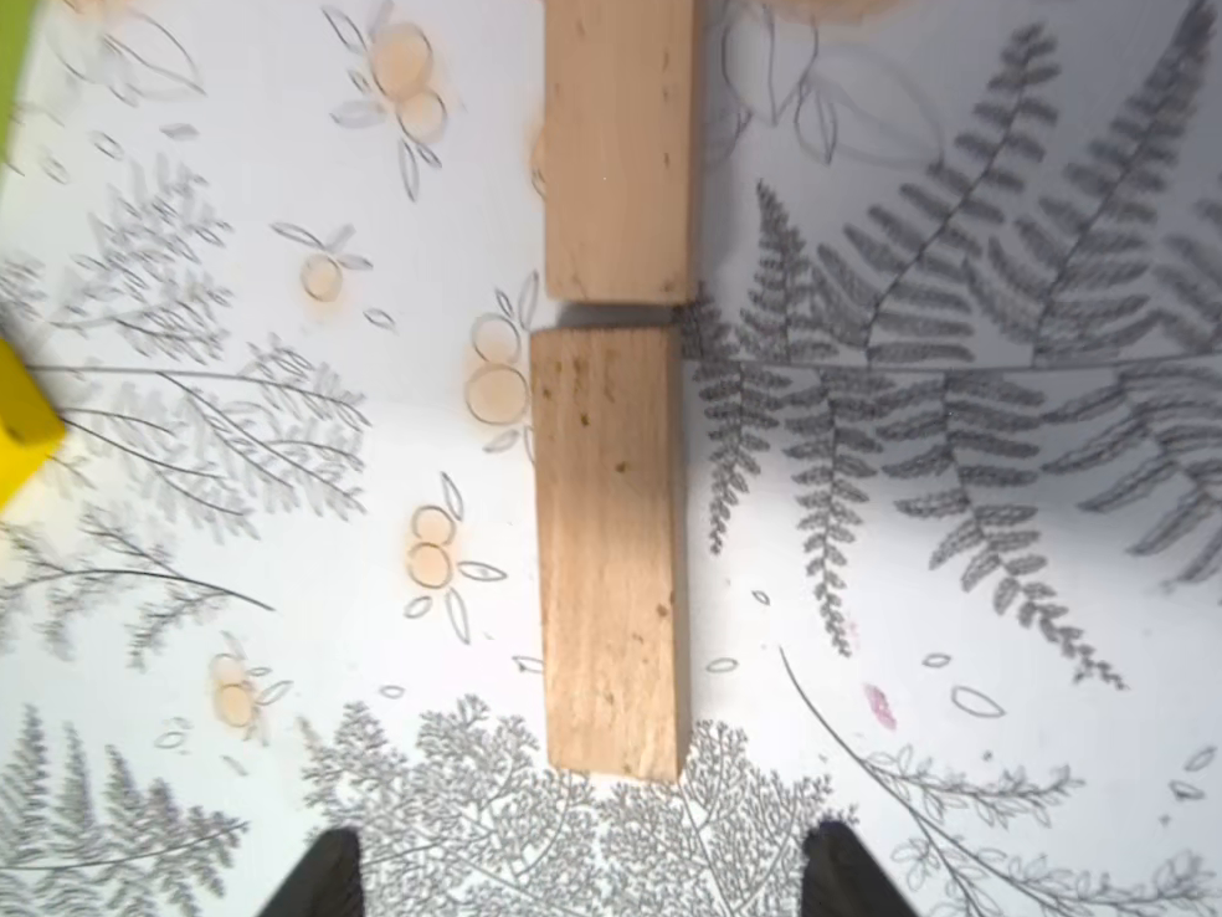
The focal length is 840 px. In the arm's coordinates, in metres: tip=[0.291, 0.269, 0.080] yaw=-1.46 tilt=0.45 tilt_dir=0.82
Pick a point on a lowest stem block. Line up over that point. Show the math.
Lowest stem block: pixel (612, 551)
Where the gripper would land: (669, 671)
Offset right in the image ≈ -0.010 m
Offset up in the image ≈ 0.019 m
Image right, in the arm's axes = (cos(yaw), sin(yaw)) = (cos(-1.46), sin(-1.46)) = (0.111, -0.994)
Image up, in the arm's axes = (-sin(yaw), cos(yaw)) = (0.994, 0.111)
Move = offset right × image right + offset up × image up = -0.010 × (0.111, -0.994) + 0.019 × (0.994, 0.111) = (0.018, 0.012) m
New position = tip + move = (0.291, 0.269) + (0.018, 0.012) = (0.309, 0.281) m
Length of the move = √(0.018² + 0.012²) = 0.022 m
Lined up already (within 0.02 m)? 0.022 ≥ 0.02, so no
